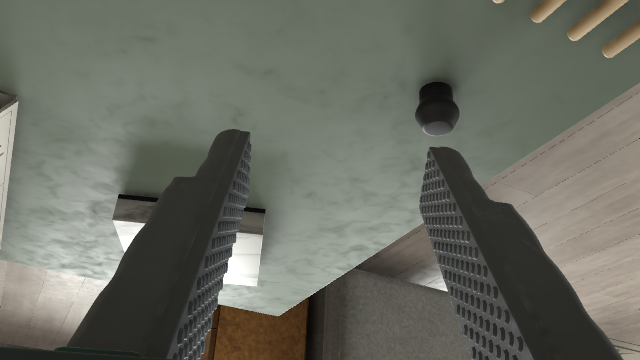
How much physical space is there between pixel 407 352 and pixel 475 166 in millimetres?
1950

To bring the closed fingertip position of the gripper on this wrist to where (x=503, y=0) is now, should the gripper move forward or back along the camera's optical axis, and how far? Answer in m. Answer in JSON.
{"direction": "forward", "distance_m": 0.176}

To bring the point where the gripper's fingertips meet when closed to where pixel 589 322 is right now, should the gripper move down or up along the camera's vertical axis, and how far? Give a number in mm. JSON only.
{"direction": "down", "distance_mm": 30}

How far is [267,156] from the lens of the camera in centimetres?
60.2

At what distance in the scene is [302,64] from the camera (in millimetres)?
482

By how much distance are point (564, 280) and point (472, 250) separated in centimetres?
2.2

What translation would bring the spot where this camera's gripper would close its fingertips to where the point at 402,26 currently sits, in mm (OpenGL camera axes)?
(55, 111, -233)

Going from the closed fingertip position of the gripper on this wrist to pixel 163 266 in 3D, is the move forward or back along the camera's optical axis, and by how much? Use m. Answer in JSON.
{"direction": "back", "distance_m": 0.091}

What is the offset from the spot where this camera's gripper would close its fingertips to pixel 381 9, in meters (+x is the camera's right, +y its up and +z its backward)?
(0.038, 0.120, -0.220)

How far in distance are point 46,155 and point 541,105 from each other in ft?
1.608

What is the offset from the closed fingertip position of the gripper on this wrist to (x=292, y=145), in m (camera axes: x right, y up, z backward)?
(-0.033, 0.031, -0.375)

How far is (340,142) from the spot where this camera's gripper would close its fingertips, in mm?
368

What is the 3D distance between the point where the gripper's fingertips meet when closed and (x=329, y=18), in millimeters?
257

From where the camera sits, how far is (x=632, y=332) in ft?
11.459

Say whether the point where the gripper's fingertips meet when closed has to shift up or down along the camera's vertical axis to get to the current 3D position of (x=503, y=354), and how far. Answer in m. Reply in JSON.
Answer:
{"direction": "down", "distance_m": 0.037}

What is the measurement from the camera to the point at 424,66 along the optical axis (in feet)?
1.566

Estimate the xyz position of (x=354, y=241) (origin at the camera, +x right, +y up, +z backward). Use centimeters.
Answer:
(4.4, -7.9, -76.6)

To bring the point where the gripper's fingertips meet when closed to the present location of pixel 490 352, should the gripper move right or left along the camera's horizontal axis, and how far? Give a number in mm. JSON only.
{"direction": "right", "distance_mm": 30}

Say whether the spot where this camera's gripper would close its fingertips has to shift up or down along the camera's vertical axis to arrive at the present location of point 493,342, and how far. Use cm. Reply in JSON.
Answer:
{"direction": "down", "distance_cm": 3.7}

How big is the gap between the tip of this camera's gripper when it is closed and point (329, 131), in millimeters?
354
